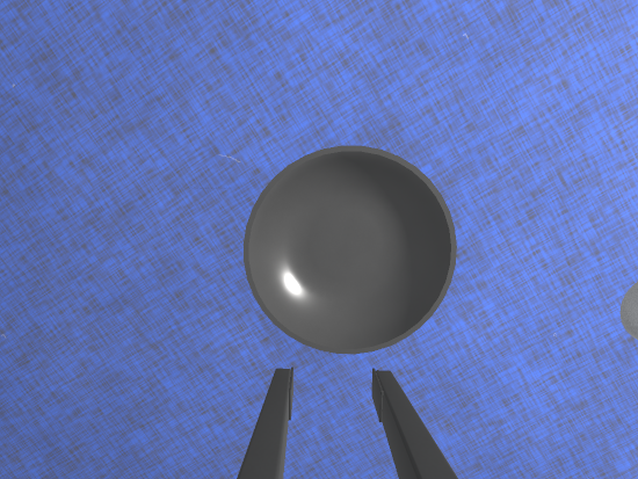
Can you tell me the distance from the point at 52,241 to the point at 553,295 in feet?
1.07

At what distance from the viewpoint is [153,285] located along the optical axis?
0.23 meters

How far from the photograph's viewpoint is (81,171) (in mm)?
214

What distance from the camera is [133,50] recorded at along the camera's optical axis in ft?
0.67

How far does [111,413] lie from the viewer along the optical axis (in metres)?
0.24

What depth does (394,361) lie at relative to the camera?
23.7 cm

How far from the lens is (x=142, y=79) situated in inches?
8.10

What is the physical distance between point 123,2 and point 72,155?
0.10 metres

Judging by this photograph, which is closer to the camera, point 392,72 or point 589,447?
point 392,72

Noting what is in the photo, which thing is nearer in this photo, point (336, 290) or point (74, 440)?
point (336, 290)

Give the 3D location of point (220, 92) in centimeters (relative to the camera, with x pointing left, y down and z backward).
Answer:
(6.0, -9.0, -20.8)

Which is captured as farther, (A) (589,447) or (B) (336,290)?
(A) (589,447)

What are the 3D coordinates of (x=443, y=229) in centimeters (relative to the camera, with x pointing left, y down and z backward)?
(-6.9, -0.6, -19.6)

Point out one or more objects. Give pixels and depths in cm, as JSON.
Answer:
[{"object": "bowl", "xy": [349, 249], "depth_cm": 22.0}]

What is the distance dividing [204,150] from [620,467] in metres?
0.35

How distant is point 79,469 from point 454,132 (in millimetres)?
345

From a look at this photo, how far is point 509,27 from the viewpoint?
0.20 metres

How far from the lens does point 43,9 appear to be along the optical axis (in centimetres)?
19.9
